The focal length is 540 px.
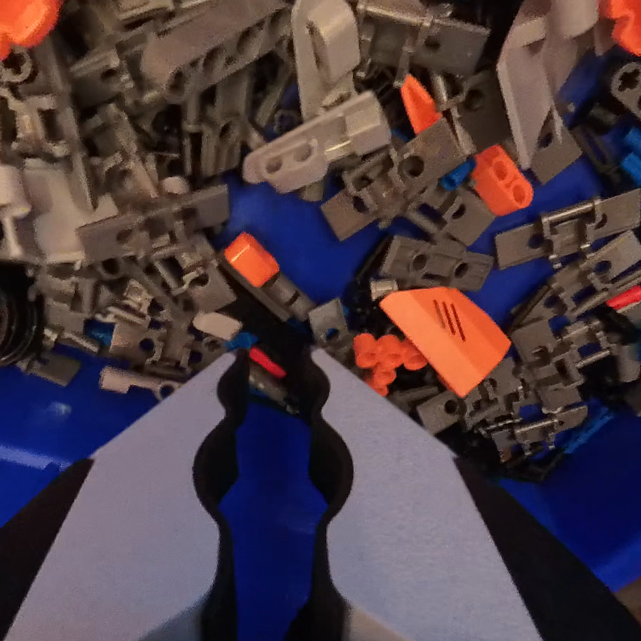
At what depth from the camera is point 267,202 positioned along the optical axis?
0.159 metres

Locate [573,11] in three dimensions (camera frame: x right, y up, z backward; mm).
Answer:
(44, 53, -111)

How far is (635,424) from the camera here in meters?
0.192

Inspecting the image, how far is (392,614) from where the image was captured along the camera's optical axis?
0.063m

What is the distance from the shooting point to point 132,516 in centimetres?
7.6

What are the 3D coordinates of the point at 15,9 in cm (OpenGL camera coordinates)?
(-5.3, 5.2, -9.9)

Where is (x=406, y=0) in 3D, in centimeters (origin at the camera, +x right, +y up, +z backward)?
(1.6, 6.2, -12.4)

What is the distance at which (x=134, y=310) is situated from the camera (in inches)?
6.61

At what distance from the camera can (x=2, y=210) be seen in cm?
11.3

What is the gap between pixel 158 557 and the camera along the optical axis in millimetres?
69

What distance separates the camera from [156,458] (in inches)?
3.52

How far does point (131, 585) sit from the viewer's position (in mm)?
65
